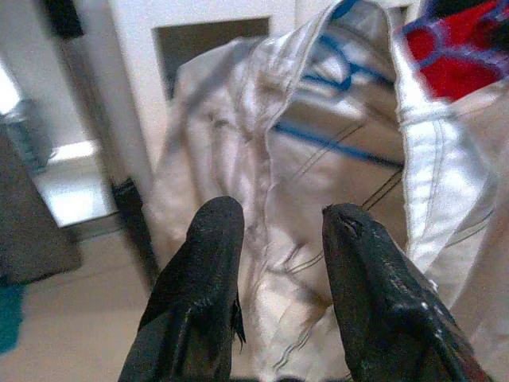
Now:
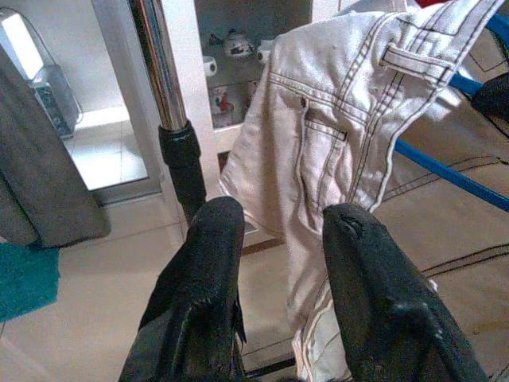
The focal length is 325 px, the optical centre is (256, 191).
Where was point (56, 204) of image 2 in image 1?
[25, 239]
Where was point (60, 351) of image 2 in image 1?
out of view
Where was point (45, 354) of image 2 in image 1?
out of view
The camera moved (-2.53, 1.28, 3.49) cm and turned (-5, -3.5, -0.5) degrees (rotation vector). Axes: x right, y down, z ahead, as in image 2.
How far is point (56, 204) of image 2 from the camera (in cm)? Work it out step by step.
Same point in image 1: (25, 239)
Lens distortion: small
Without the rotation = (25, 239) rotated by (5, 3.5, 0.5) degrees = (55, 207)
Shift in y = 207 - 204 = 3 px, too small to triangulate
Estimated depth ≈ 93.1 cm
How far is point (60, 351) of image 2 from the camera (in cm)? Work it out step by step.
Same point in image 1: out of view, so can't triangulate
Estimated depth ≈ 81.9 cm
